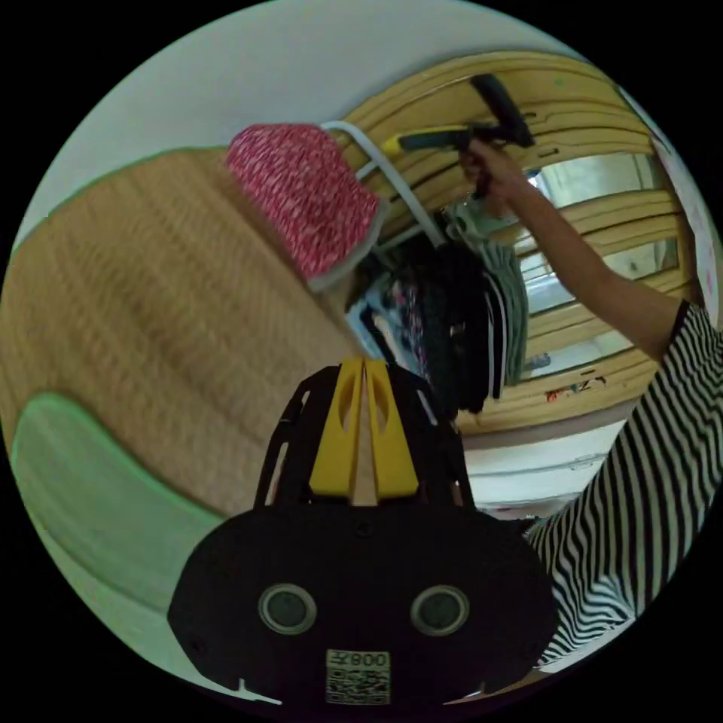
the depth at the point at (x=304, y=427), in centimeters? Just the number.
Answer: 8.1
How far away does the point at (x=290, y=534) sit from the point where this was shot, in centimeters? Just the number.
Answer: 4.4
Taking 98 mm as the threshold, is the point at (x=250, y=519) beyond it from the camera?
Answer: No.
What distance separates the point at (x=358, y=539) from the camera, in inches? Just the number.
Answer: 1.7
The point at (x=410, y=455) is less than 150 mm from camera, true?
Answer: Yes.
